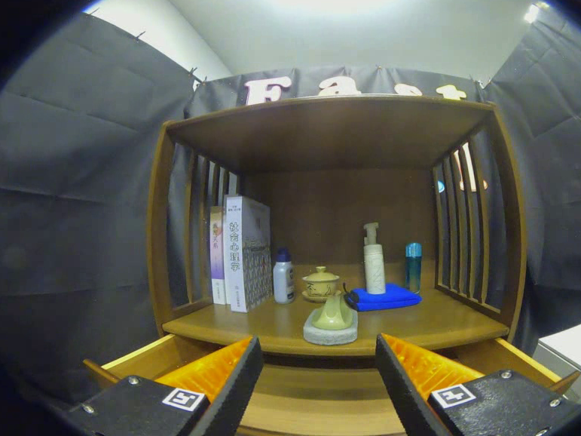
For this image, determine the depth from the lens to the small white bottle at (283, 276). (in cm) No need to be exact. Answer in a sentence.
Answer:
The camera sees the small white bottle at (283, 276) at a depth of 46cm.
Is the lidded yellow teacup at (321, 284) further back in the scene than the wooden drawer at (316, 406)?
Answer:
Yes
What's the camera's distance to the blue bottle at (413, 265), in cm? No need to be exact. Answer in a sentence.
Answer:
The distance from the camera to the blue bottle at (413, 265) is 44cm.
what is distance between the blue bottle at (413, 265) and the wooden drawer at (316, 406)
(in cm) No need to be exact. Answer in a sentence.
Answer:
From the blue bottle at (413, 265) to the wooden drawer at (316, 406) it is 35cm.
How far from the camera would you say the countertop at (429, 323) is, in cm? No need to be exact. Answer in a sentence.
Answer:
The countertop at (429, 323) has a depth from the camera of 28cm.
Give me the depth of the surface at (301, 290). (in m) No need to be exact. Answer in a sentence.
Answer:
The camera sees the surface at (301, 290) at a depth of 0.56m.
